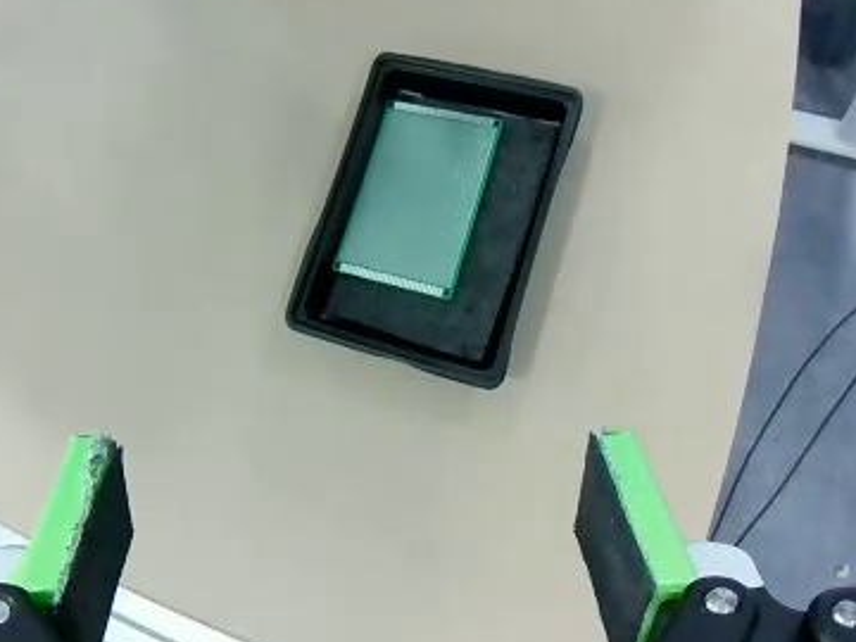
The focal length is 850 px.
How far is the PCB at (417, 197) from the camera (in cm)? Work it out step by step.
True size ≈ 11.5 cm
Opposite edges: (391, 283), (444, 113)
Apparent size = √((444 − 391)² + (283 − 113)²) = 178 px
Depth = focal length × true size ÷ apparent size = 850 × 11.5 ÷ 178 = 54.9 cm
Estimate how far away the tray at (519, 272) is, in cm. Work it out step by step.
True size ≈ 18.5 cm
Opposite edges: (391, 357), (475, 70)
Apparent size = √((475 − 391)² + (357 − 70)²) = 299 px
Depth = focal length × true size ÷ apparent size = 850 × 18.5 ÷ 299 = 52.6 cm
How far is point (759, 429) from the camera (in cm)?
123.8
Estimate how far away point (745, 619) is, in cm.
8.4
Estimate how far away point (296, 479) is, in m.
0.514
